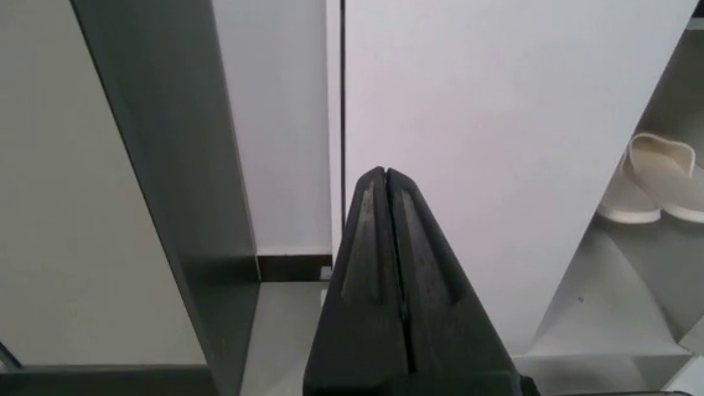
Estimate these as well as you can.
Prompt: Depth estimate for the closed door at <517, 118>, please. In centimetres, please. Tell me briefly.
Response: It's about 32.7 cm away.

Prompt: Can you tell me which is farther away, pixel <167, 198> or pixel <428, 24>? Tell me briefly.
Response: Pixel <167, 198> is more distant.

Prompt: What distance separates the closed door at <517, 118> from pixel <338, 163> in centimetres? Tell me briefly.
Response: Approximately 14.8 cm.

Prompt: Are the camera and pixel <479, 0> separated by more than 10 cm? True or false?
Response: True

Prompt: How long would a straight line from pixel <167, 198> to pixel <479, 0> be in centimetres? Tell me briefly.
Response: About 31.4 cm apart.

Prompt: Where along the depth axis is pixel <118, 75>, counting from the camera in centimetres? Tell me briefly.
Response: Roughly 30.1 cm.

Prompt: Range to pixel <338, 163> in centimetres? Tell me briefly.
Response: Maybe 34.5 cm.

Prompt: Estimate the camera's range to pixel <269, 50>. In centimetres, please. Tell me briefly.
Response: I'd estimate 55.8 cm.

